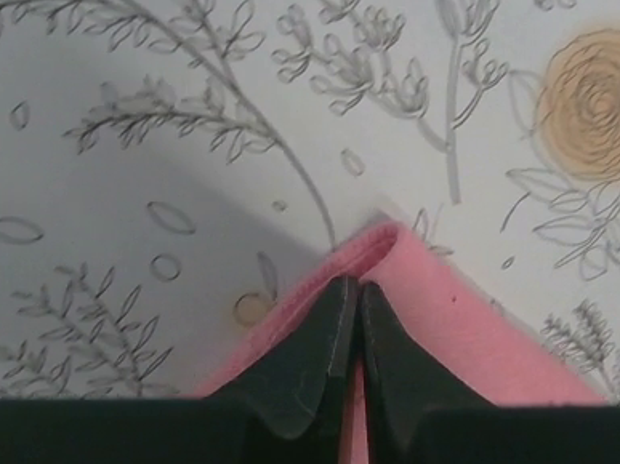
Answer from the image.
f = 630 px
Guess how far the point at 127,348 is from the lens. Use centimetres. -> 14.7
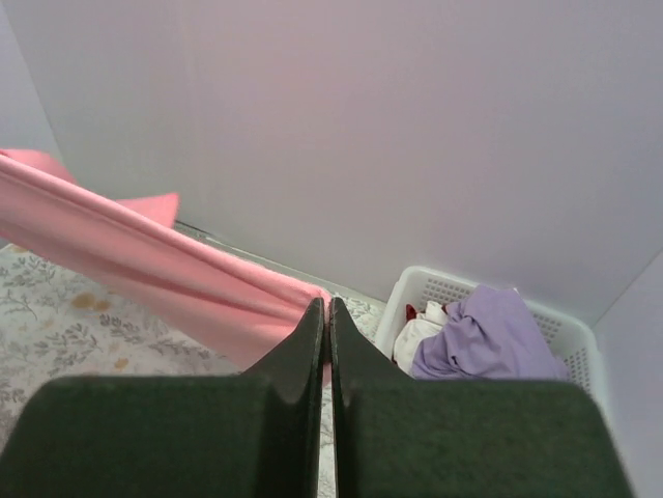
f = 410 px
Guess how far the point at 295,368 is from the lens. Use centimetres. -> 8.2
